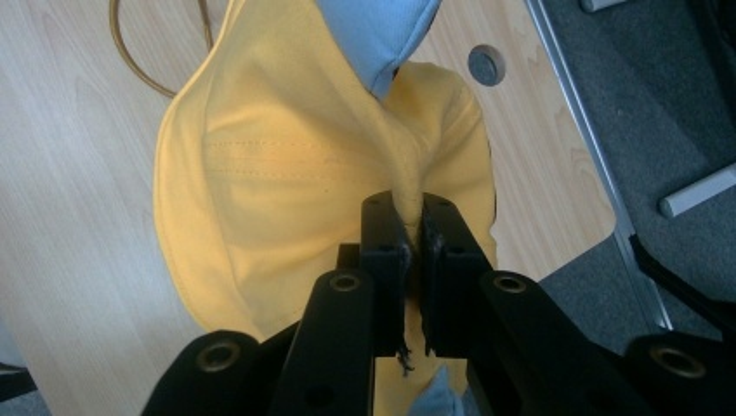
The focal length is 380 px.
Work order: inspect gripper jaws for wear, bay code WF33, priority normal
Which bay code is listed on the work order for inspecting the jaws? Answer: WF33
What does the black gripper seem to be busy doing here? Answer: Gripping a yellow fabric item
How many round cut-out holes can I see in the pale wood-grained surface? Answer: One
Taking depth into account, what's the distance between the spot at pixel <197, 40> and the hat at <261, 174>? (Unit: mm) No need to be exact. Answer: Approximately 278 millimeters
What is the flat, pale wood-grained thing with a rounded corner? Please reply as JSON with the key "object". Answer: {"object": "table"}
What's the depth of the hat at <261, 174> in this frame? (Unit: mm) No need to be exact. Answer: Approximately 147 millimeters
